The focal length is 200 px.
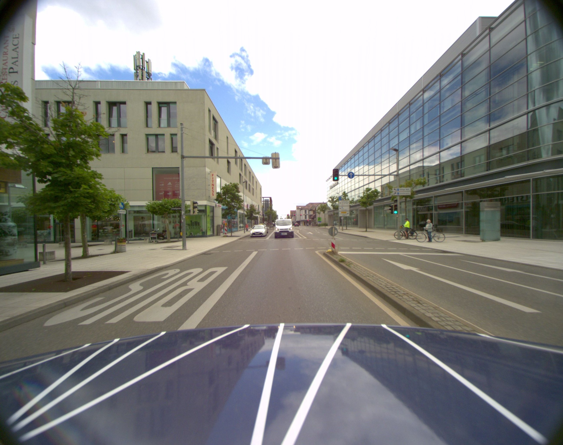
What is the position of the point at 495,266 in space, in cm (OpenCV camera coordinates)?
(818, 160, 761)

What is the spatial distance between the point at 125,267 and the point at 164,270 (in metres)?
1.93

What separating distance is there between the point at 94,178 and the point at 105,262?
4.87 meters

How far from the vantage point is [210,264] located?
28.1 feet

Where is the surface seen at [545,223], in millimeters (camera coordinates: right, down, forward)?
(16938, -77, 12757)

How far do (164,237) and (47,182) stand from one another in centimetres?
1695

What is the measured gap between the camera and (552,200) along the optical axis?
12397 millimetres

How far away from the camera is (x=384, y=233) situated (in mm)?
24737

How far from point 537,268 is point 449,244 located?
6.80m

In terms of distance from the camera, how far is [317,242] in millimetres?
15513

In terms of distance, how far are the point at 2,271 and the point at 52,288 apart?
7.88 feet

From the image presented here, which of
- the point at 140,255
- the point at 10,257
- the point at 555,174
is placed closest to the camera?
the point at 10,257

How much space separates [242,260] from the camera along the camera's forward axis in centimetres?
914

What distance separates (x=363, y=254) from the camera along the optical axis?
398 inches

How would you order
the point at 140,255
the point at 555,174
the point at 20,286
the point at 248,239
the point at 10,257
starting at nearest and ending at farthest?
the point at 20,286
the point at 10,257
the point at 140,255
the point at 555,174
the point at 248,239

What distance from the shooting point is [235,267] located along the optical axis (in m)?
7.71

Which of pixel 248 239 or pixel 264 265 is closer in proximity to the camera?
pixel 264 265

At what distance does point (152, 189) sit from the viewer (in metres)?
21.8

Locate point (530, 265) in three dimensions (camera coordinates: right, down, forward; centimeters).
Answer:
(936, 154, 746)

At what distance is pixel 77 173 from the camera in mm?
5295

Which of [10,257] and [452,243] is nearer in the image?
[10,257]

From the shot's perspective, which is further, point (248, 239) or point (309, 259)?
point (248, 239)

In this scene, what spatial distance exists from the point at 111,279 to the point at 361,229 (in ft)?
112
